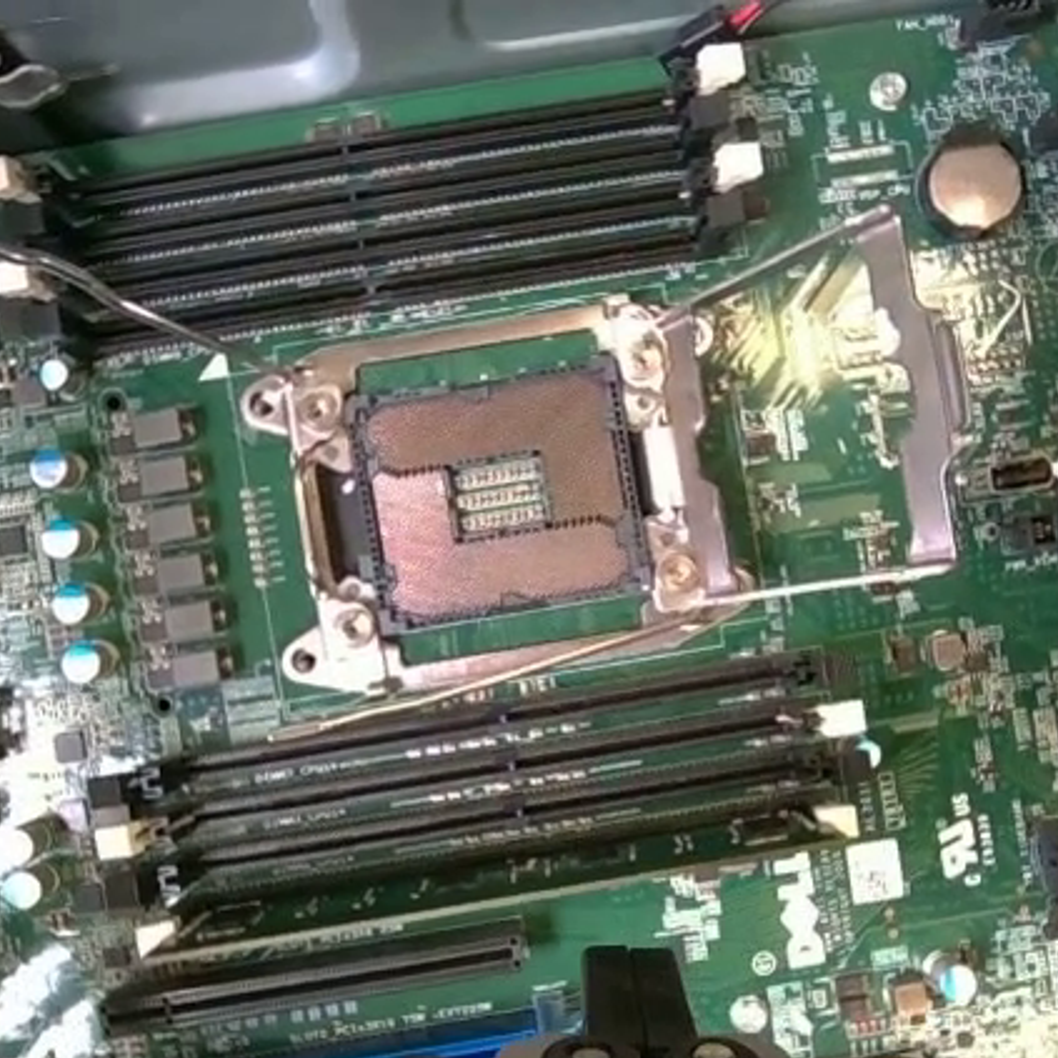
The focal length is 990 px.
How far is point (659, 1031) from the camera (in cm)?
11.7
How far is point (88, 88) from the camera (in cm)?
20.2
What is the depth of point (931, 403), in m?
0.158
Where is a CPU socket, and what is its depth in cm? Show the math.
Position in the image: (501, 488)
Opposite edges: (367, 515), (631, 471)
Apparent size = sqrt((631 - 367)**2 + (515 - 471)**2) = 268 px
Actual size ~ 5.8 cm
Distance from the camera = focal length * actual size / apparent size = 990 * 5.8 / 268 = 21.4 cm
